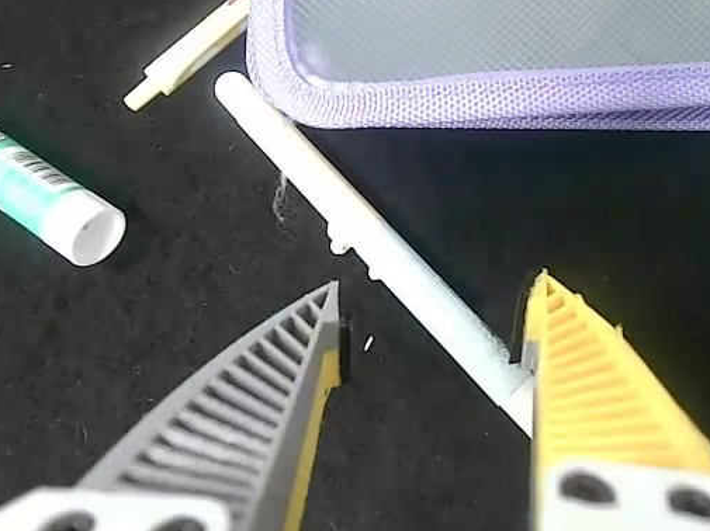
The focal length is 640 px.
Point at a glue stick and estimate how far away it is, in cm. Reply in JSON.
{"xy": [68, 217], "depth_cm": 19.5}
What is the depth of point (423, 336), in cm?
18.1
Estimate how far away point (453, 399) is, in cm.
17.4
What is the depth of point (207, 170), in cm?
21.6
